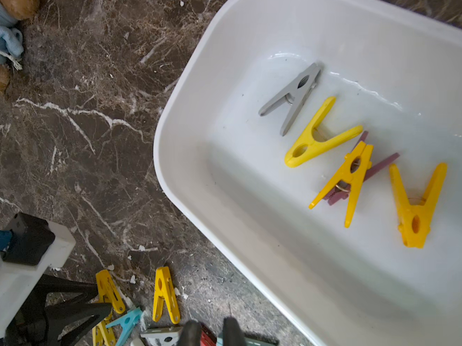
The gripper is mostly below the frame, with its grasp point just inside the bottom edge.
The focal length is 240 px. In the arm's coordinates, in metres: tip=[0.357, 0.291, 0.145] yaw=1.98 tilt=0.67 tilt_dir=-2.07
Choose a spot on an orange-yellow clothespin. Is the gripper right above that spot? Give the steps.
Orange-yellow clothespin: at (350, 174)
Spot straight below the gripper: (255, 287)
Error right in the image ≈ 0.057 m
Error up in the image ≈ 0.070 m
Image right, in the arm's axes = (cos(yaw), sin(yaw)) = (cos(1.98), sin(1.98)) = (-0.398, 0.917)
Image up, in the arm's axes = (-sin(yaw), cos(yaw)) = (-0.917, -0.398)
Move = error right × image right + error up × image up = 0.057 × (-0.398, 0.917) + 0.070 × (-0.917, -0.398) = (-0.087, 0.024) m
Goal = tip + move = (0.357, 0.291) + (-0.087, 0.024) = (0.270, 0.315) m
Length of the move = √((-0.087)² + 0.024²) = 0.090 m
Lined up (within 0.02 m)? 0.090 ≥ 0.02, so no
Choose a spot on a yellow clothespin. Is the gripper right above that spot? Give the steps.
Yellow clothespin: at (416, 216)
Spot straight below the gripper: (255, 287)
Error right in the image ≈ 0.096 m
Error up in the image ≈ 0.043 m
Image right, in the arm's axes = (cos(yaw), sin(yaw)) = (cos(1.98), sin(1.98)) = (-0.398, 0.917)
Image up, in the arm's axes = (-sin(yaw), cos(yaw)) = (-0.917, -0.398)
Move = error right × image right + error up × image up = 0.096 × (-0.398, 0.917) + 0.043 × (-0.917, -0.398) = (-0.078, 0.071) m
Goal = tip + move = (0.357, 0.291) + (-0.078, 0.071) = (0.279, 0.362) m
Length of the move = √((-0.078)² + 0.071²) = 0.105 m
Lined up (within 0.02 m)? 0.105 ≥ 0.02, so no
